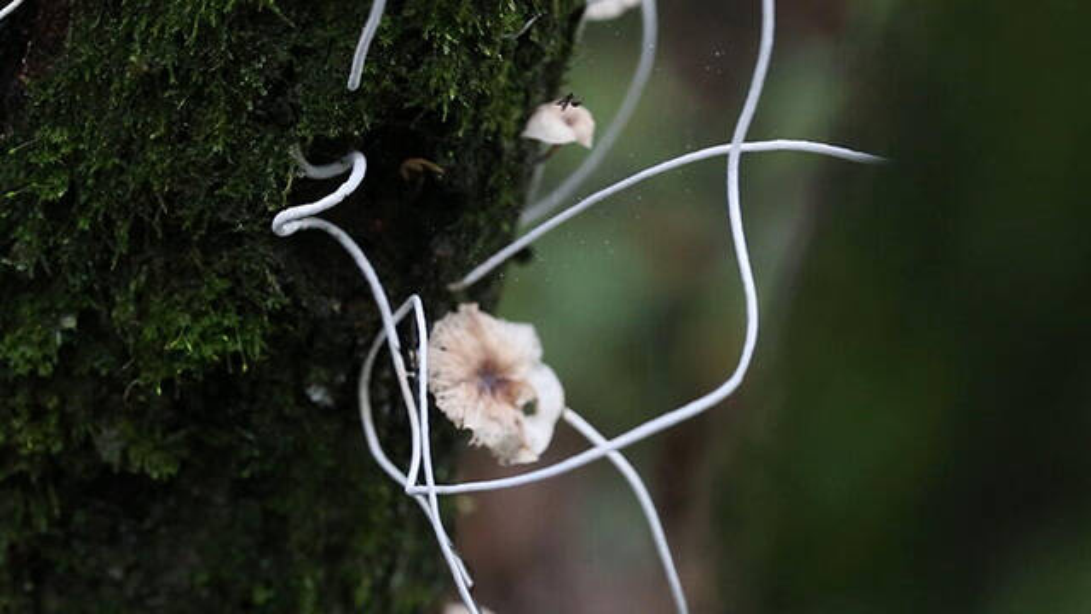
Q: camera to the small white mushroom at (495, 382) distance pls
[a] 14.6 centimeters
[b] 25.2 centimeters
A: b
Q: What is the distance between the camera and the point at (92, 258)?
[a] 24.3 centimeters
[b] 46.8 centimeters
[c] 6.5 centimeters
[d] 12.6 centimeters
A: a
Q: From where this photo was taken, how far away is the thin white thread at (653, 173)?
[a] 48.7 centimeters
[b] 25.2 centimeters
A: b
Q: Check whether the distance from the camera to the point at (121, 52) is below 50 centimeters.
[a] No
[b] Yes
A: b
